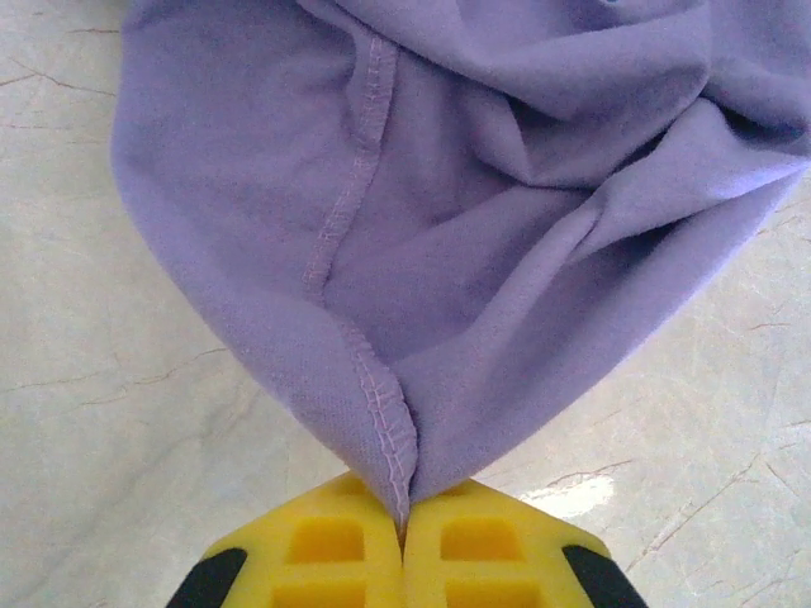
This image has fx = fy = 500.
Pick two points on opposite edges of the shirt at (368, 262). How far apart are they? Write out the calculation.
Actual size ≈ 14.4 cm
Opposite edges: (160, 262), (726, 262)
Size in pixels = 726 − 160 = 566 px
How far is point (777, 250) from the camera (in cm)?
18.6
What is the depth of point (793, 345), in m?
0.185
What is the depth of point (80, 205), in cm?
13.7
